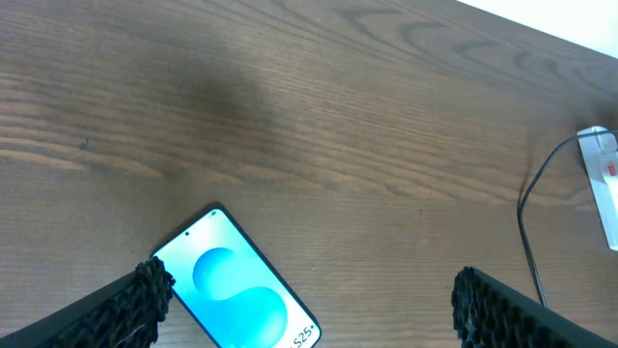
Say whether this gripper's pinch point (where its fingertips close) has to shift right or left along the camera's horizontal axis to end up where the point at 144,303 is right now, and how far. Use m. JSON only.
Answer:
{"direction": "left", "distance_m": 0.047}

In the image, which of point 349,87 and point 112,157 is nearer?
point 112,157

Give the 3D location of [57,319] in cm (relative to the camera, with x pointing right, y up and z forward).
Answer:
(-5.2, -2.9, 6.3)

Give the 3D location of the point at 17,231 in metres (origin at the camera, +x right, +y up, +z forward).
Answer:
(-0.226, -0.044, 0.239)

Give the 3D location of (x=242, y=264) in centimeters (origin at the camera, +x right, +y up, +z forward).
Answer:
(-6.2, -8.1, 28.1)

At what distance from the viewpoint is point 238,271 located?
279mm

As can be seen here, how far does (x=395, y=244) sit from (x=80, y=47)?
0.375 metres

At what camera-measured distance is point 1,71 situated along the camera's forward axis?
0.264 m

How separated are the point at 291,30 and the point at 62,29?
0.763 ft

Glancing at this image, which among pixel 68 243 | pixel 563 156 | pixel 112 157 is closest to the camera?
pixel 68 243

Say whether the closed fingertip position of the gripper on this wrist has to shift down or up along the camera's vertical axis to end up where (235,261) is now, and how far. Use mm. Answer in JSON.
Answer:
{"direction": "down", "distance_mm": 44}

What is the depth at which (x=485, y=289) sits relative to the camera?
0.275 feet

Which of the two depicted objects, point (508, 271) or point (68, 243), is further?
point (508, 271)

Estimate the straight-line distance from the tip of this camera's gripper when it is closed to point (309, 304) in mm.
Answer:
227

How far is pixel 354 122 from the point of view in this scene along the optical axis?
38.2 centimetres

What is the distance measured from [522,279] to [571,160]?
25.1 centimetres

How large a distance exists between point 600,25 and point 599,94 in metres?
0.129

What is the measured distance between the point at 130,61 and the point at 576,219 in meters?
0.642

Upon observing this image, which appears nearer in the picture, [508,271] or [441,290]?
[441,290]

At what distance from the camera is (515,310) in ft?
0.236

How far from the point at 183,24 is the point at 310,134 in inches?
7.12

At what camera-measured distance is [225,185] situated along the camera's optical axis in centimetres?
30.6

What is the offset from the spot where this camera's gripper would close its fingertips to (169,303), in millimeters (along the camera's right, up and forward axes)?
(-119, -74, 167)

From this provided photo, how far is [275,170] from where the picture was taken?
0.328 m

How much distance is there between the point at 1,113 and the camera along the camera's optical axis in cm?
25.6

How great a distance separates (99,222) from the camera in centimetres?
26.0

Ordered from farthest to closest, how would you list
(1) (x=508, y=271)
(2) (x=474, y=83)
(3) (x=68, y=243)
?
(2) (x=474, y=83), (1) (x=508, y=271), (3) (x=68, y=243)
